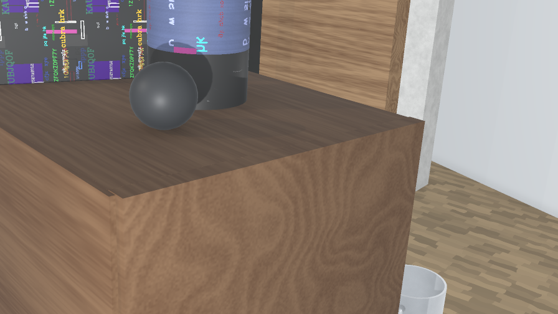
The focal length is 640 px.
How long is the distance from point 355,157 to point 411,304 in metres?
0.483

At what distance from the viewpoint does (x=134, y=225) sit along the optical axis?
31.1 cm

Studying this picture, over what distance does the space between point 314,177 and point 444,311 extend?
2.131 meters

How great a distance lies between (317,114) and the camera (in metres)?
0.465

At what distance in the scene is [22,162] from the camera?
378 millimetres

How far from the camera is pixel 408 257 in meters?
2.753

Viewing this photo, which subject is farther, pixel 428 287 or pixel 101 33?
pixel 428 287

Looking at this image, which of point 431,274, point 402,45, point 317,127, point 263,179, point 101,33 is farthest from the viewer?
point 402,45

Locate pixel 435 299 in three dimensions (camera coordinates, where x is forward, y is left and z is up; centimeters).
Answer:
(84.6, -20.6, -18.9)

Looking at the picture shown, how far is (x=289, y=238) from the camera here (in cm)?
39.6

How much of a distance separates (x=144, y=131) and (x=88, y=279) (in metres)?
0.105

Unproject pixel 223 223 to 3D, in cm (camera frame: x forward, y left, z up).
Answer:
(35.3, 3.0, -3.7)

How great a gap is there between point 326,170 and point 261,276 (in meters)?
0.077

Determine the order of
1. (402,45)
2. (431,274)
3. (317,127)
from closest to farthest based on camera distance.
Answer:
(317,127) < (431,274) < (402,45)

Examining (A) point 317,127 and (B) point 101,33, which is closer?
(A) point 317,127

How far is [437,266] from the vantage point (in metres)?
2.690

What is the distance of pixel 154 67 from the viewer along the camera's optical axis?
0.391 m

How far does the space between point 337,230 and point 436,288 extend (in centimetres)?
52.9

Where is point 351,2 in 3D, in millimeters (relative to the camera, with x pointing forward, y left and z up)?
(1899, -215, 459)

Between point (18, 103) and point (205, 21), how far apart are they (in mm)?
143

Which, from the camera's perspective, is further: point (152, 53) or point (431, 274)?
point (431, 274)

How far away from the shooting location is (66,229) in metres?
0.349

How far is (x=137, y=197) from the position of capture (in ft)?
1.009
